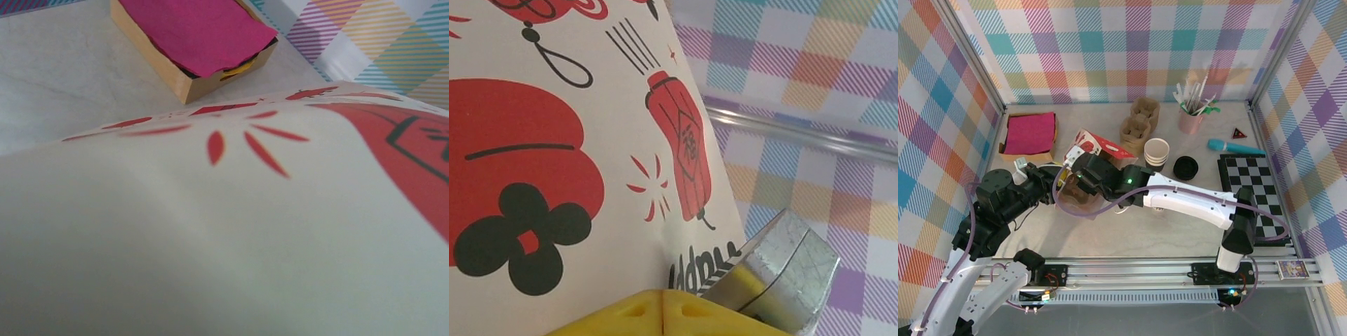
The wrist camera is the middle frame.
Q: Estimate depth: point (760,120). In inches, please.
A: 39.5 in.
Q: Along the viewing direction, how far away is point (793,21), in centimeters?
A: 72.8 cm.
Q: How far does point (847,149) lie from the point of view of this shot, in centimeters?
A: 98.2 cm.
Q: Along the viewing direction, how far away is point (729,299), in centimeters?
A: 9.7 cm.
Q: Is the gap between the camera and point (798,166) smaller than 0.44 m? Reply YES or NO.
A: NO.
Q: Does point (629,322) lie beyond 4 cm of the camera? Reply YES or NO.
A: YES.
